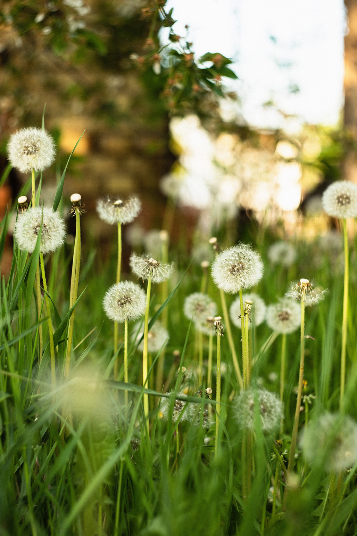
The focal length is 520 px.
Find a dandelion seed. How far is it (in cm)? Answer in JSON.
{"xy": [237, 268], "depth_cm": 44.1}
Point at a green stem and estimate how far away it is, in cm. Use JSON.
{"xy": [298, 402], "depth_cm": 43.2}
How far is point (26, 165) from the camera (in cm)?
44.7
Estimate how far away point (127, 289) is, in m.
0.461
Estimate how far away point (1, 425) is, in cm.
39.7
